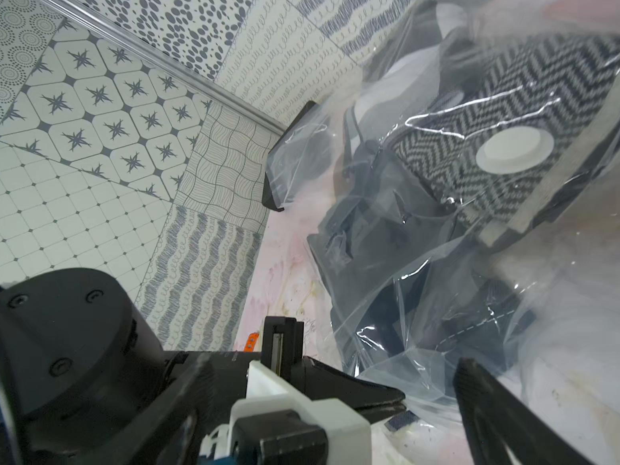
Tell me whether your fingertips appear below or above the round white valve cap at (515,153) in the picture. below
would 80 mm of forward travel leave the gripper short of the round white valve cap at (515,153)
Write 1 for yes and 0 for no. 1
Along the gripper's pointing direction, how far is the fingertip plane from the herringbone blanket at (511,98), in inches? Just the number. 8.3
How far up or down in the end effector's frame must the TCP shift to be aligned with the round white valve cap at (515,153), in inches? up by 1.3
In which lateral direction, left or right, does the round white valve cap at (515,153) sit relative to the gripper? right
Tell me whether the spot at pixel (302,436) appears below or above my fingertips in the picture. below
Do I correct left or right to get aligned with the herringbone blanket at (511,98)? right
